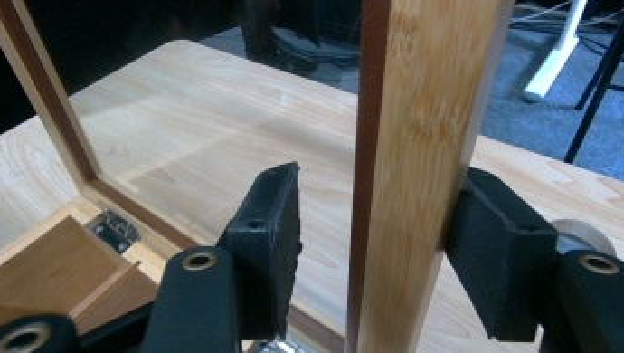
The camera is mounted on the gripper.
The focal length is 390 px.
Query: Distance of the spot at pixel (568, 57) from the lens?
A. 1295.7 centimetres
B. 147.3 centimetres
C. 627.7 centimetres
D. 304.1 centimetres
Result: B
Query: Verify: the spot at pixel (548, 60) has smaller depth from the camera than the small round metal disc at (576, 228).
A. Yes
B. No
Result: B
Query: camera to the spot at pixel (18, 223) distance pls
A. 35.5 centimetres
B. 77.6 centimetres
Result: A
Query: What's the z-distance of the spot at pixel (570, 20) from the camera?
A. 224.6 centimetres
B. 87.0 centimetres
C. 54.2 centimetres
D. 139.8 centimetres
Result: D
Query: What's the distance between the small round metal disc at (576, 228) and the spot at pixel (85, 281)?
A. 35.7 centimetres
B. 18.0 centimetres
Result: A
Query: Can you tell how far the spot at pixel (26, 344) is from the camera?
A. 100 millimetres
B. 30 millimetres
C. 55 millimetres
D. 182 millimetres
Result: C
